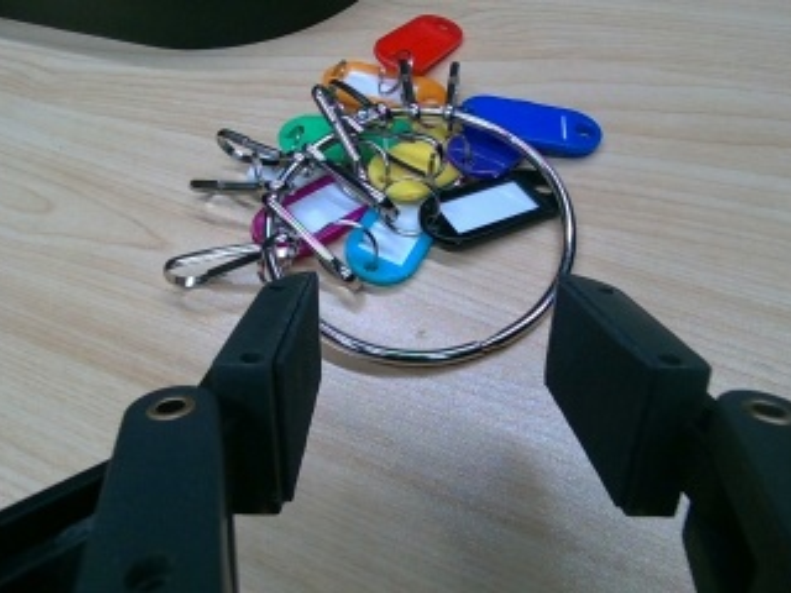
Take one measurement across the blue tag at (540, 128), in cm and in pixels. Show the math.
Actual span ≈ 3.9 cm
Edge pixels: (480, 117), (599, 139)
Span in pixels = √((599 - 480)² + (139 - 117)²) = 121 px
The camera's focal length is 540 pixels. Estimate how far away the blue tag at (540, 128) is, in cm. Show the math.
Depth = focal length · actual span / span in pixels = 540 · 3.9 / 121 = 17.4 cm
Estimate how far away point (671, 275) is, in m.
0.147
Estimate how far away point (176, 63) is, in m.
0.224
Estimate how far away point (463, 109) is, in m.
0.172
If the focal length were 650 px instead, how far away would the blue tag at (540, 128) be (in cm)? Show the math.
Depth = focal length · actual span / span in pixels = 650 · 3.9 / 121 = 21.0 cm
